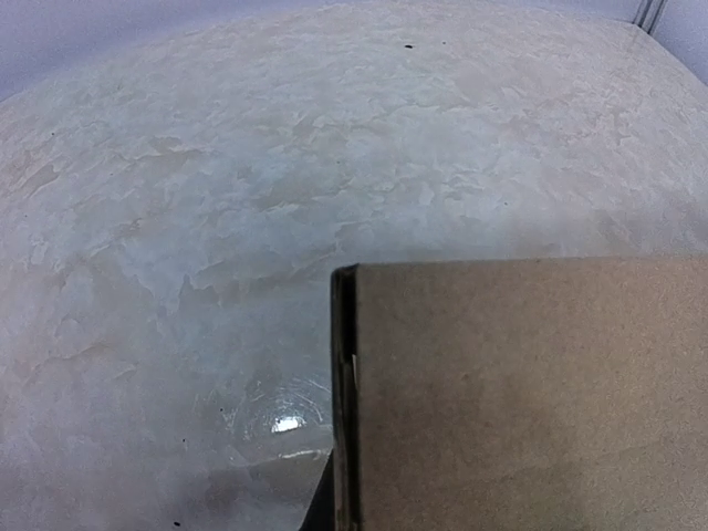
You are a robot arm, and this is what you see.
How far away from the viewer does point (195, 467) sit? Use mm. Leave out the unit. Answer: 140
Guess how far point (155, 159) is from the lens. Use mm. Leave out the unit. Answer: 231
Tell me if point (20, 219) is nearer to the camera than 400mm. Answer yes or no. Answer: yes
How far off is point (379, 215) from point (568, 175)? Use mm. Leave out the unit. Answer: 135
Please give distance of point (155, 159) from point (20, 219). Use mm. Leave out the unit. Answer: 116
Looking at this photo, what's the depth of point (568, 175)? Use mm. Leave out the unit. Answer: 229
Let me know the depth of point (379, 215). Use mm. Leave out the unit. Answer: 207
